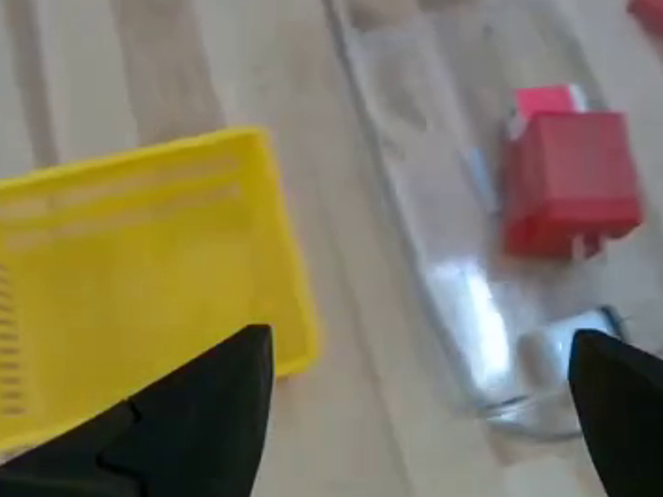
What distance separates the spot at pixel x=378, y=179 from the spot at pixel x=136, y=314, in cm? Approximately 14.5 centimeters.
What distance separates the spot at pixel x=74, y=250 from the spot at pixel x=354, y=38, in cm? Approximately 19.8 centimeters.
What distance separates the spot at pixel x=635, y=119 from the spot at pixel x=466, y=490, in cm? Approximately 23.0 centimeters.
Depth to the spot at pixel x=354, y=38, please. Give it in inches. Maybe 14.4 inches.
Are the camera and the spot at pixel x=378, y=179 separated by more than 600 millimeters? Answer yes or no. no
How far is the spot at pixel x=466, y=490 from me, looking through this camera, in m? Maybe 0.283 meters.
